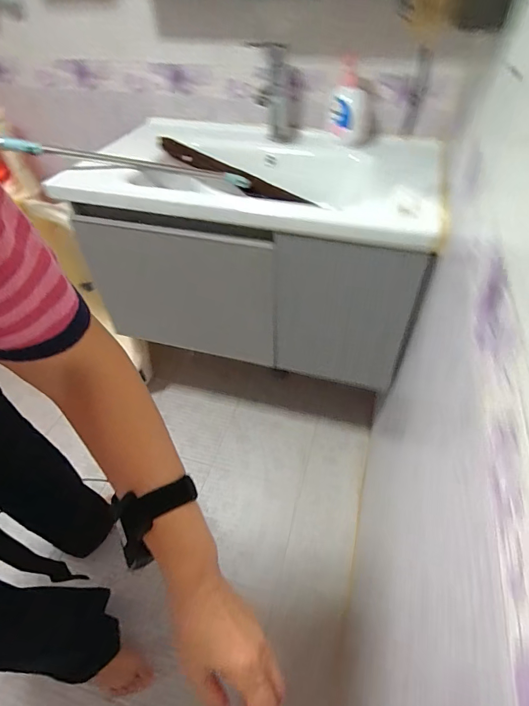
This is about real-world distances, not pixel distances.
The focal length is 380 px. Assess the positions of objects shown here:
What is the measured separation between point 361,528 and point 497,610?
34.9cm

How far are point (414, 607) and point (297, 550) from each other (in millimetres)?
320

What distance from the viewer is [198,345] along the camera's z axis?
100.7cm

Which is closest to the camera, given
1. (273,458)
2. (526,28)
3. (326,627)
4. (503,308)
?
(503,308)

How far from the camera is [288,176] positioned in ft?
3.026

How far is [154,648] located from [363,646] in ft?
1.665

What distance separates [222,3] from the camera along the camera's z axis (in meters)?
0.809

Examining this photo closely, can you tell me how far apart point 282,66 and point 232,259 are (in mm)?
474

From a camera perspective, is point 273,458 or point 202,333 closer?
point 202,333

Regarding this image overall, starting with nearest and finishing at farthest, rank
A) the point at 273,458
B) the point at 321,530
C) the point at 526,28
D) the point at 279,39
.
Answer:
the point at 526,28, the point at 279,39, the point at 321,530, the point at 273,458

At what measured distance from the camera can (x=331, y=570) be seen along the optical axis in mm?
1024

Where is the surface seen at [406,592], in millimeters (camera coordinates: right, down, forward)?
(364, 612, 956)

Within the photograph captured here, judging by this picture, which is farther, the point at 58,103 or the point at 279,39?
the point at 58,103

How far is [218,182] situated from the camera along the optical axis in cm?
92.9

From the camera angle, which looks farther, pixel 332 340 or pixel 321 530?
pixel 321 530

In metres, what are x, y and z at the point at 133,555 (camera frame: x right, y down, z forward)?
(-0.120, 0.186, 0.349)

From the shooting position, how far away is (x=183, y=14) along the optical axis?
0.866 m

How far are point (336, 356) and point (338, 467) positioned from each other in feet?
1.489

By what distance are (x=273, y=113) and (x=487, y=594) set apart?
4.290 feet

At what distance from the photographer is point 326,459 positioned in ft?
3.964

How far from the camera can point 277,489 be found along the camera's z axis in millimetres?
1170

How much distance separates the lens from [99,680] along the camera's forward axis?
86.4cm

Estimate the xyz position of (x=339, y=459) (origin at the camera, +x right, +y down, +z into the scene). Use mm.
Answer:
(239, 338, 1196)
